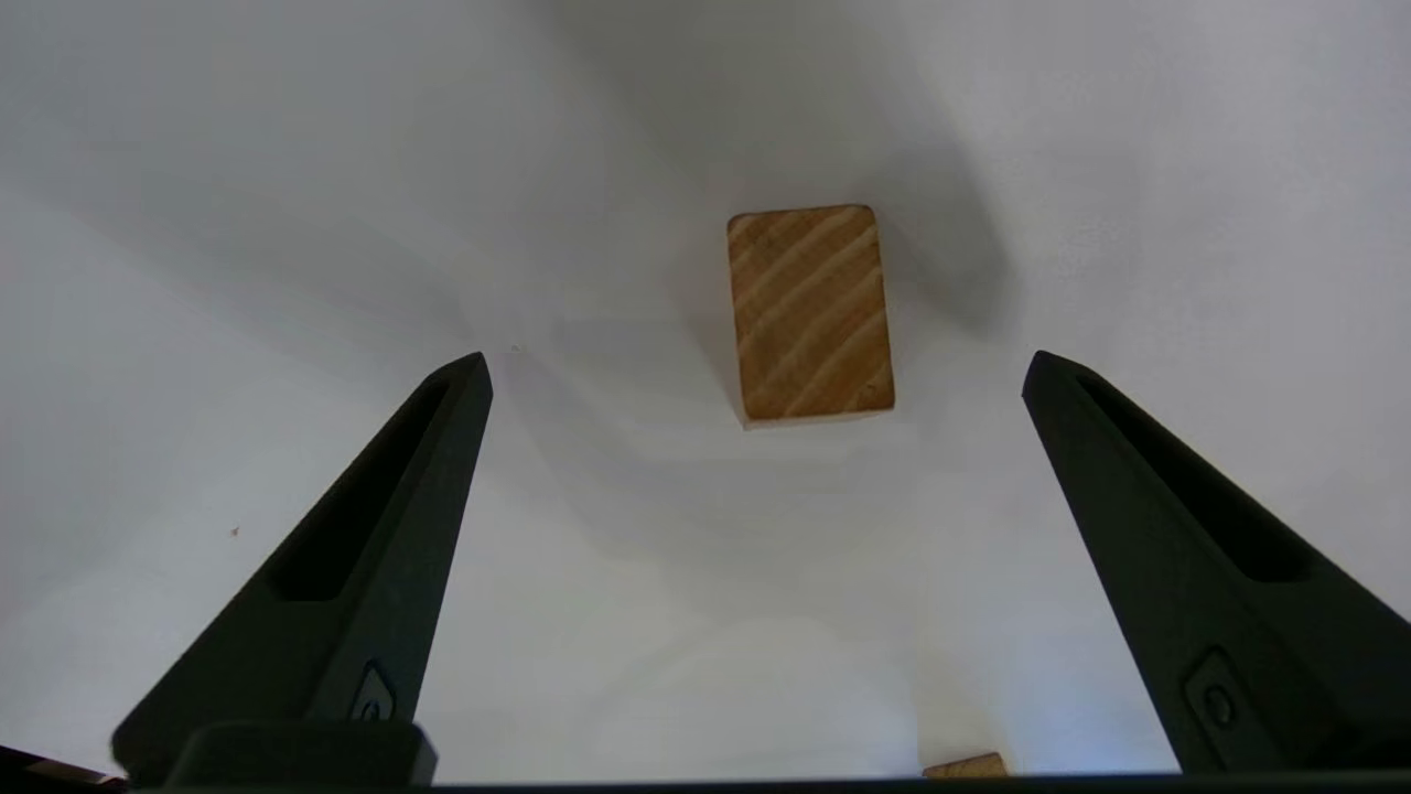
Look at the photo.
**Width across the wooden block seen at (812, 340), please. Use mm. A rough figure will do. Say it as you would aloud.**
Twenty-five millimetres

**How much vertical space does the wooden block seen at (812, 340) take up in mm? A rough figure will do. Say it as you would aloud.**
Twenty-four millimetres

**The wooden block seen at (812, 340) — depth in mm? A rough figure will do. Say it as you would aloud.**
One hundred eighteen millimetres

